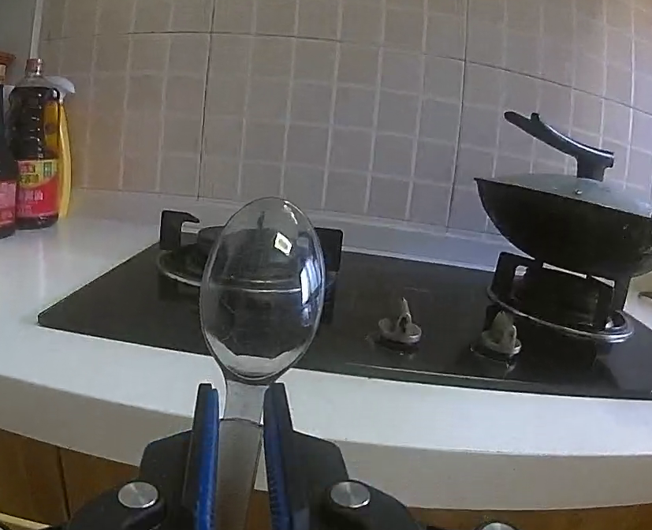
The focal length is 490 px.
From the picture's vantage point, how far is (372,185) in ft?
2.753

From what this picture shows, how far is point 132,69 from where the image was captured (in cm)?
78.5

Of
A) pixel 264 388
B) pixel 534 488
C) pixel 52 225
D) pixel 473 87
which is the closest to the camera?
pixel 264 388

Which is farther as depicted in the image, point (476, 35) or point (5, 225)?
point (476, 35)

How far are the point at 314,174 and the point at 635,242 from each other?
53.9 cm

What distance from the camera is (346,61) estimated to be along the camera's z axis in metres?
0.788

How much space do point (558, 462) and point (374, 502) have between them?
27.4 cm

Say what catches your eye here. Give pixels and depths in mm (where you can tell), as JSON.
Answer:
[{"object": "black gas stove", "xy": [402, 316], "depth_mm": 412}, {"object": "metal spoon", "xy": [262, 285]}, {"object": "lidded wok", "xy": [583, 222], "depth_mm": 471}]

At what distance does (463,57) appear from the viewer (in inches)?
30.88

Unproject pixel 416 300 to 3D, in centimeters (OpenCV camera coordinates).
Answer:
(10.7, 4.0, 56.3)

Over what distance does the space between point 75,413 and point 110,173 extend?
656 millimetres

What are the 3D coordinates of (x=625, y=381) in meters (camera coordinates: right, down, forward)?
(0.299, 0.107, 0.402)

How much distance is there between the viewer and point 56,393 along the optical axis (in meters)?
0.277

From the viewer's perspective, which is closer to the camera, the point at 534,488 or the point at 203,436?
the point at 203,436

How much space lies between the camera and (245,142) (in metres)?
0.821

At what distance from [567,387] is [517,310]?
7.37 inches

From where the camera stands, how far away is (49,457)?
0.309 metres

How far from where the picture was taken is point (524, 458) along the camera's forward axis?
0.934ft
